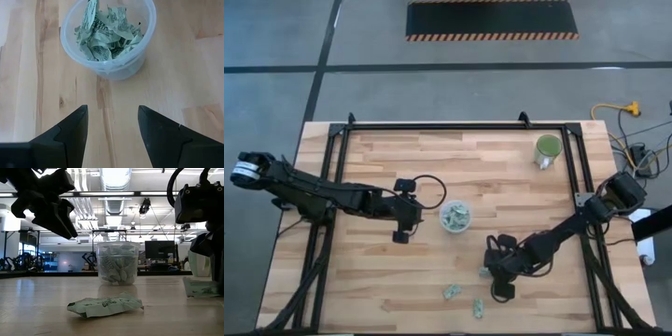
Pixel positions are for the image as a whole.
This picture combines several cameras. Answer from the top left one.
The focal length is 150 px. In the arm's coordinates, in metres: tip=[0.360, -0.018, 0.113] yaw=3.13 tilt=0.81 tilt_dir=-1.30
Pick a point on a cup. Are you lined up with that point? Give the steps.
Cup: at (108, 51)
Going straight down, the gripper lands at: (129, 130)
Gap right in the image ~ -0.010 m
Gap up in the image ~ 0.074 m
Image right, in the arm's axes = (cos(yaw), sin(yaw)) = (cos(3.13), sin(3.13)) = (-1.000, 0.012)
Image up, in the arm's axes = (-sin(yaw), cos(yaw)) = (-0.012, -1.000)
Move = gap right * image right + gap up * image up = -0.010 * (-1.000, 0.012) + 0.074 * (-0.012, -1.000) = (0.009, -0.074) m
Target = tip + move = (0.360, -0.018) + (0.009, -0.074) = (0.369, -0.092) m
Distance to move = sqrt(0.009**2 + (-0.074)**2) = 0.075 m
Lined up (within 0.02 m)? 0.075 >= 0.02, so no
